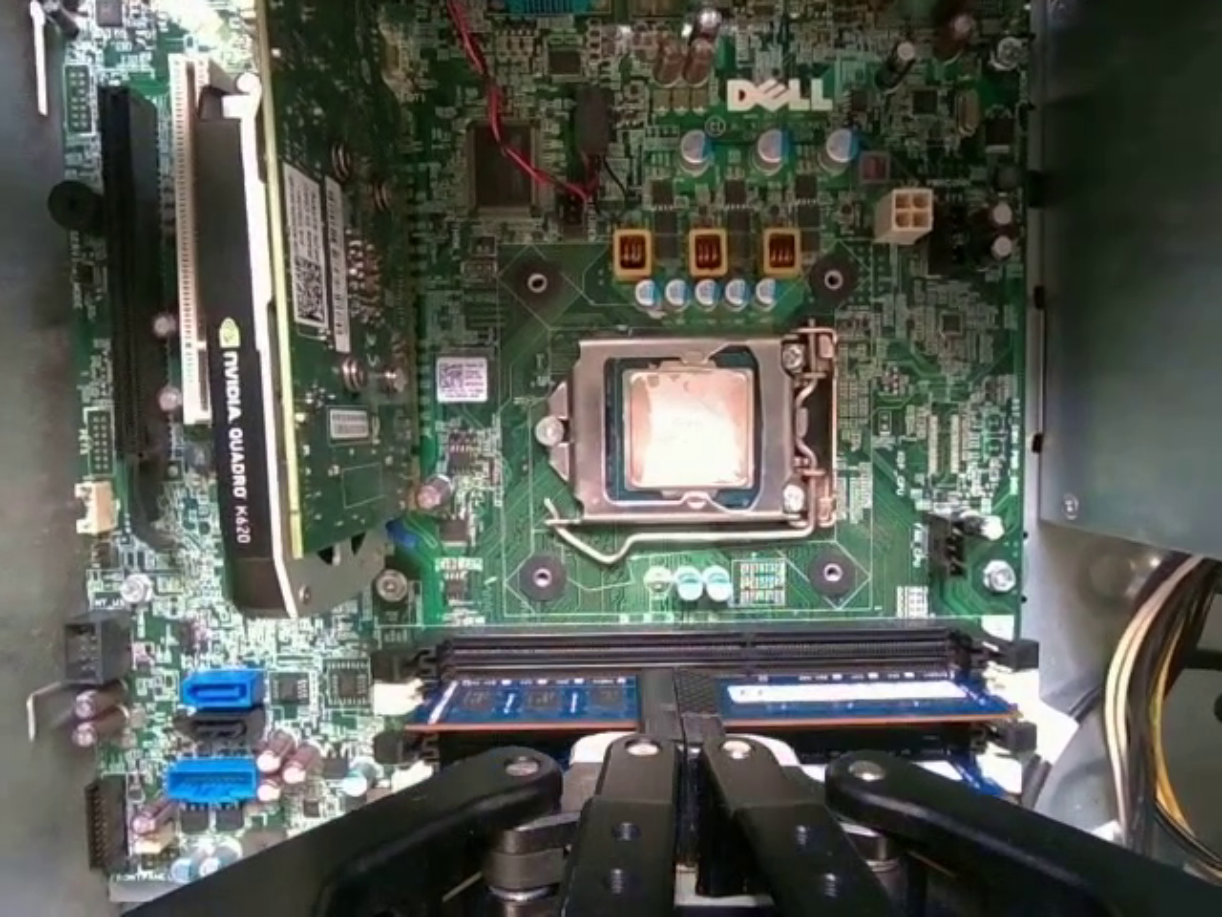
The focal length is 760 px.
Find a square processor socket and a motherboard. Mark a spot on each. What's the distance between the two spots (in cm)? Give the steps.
Square processor socket: pixel (690, 440), depth ≈ 18.9 cm
Motherboard: pixel (503, 316), depth ≈ 19.2 cm
Gap across the image ≈ 5.7 cm
Depth gap = 19.2 - 18.9 = 0.3 cm
Total distance = √(gap across the image² + depth gap²) = √(5.7² + 0.3²) = 5.7 cm
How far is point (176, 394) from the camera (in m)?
0.183
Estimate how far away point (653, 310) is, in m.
0.191
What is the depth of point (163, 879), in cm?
20.1
